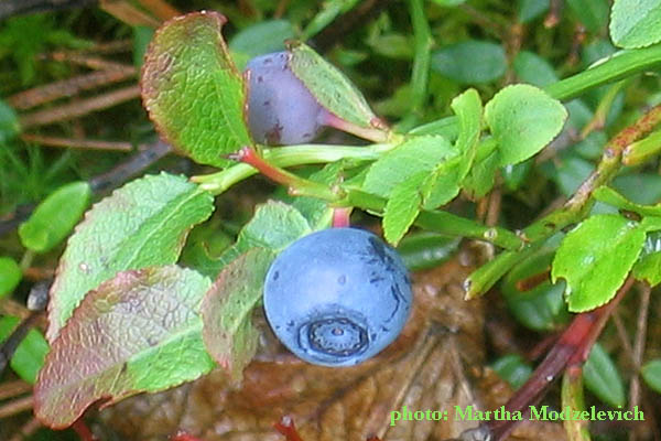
(1) I'd like the distance from the camera to the blueberry at [337, 297]. [centimeters] Use a full sentence.
Solution: The estimated depth of the blueberry at [337, 297] from the camera is 8.2 centimetres.
(2) length the leaf with red tinge at [125, 343] please
[centimeters] Use a full sentence.
Solution: The real-world length of the leaf with red tinge at [125, 343] comes to approximately 1.2 centimetres.
(3) Set the gripper width for the green stem at [289, 161]: how wide is it? [centimeters] Use a full sentence.
Solution: The estimated width of the green stem at [289, 161] is 0.1 centimetres.
(4) I'd like to know the width of the leaf with red tinge at [125, 343]. [centimeters] Use a full sentence.
Solution: From the image, the width of the leaf with red tinge at [125, 343] is estimated at 0.6 centimetres.
